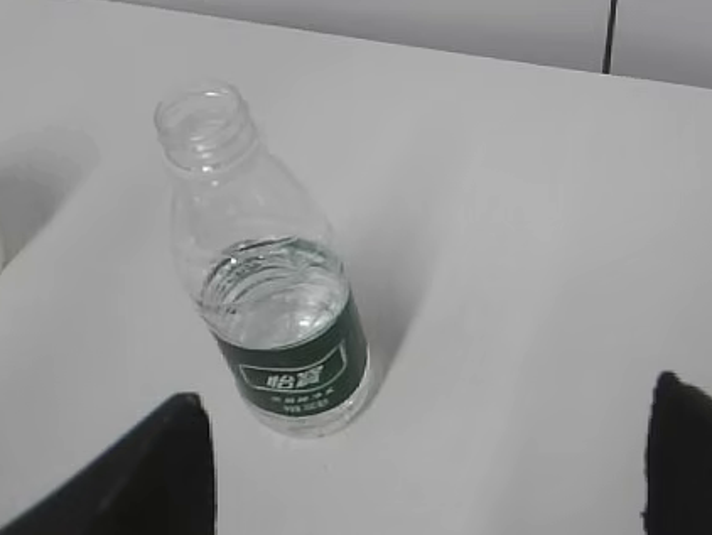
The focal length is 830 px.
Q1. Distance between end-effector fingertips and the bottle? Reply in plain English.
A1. It's 18.7cm.

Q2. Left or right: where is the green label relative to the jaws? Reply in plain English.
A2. Pretty sure it's left.

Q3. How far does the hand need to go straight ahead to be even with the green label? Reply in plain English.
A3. 18.4cm ahead.

